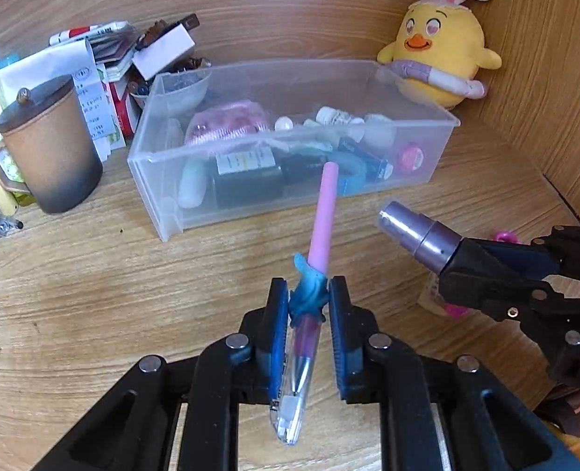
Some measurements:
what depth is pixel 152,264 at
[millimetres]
approximately 196 millimetres
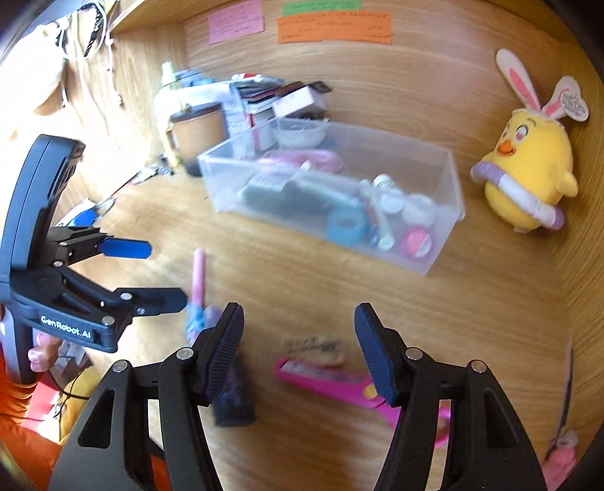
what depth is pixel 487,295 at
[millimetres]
approximately 167 millimetres
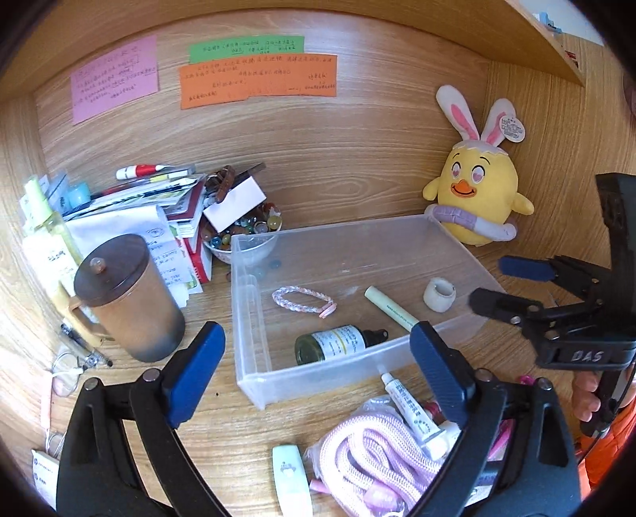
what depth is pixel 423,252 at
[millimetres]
approximately 332 millimetres
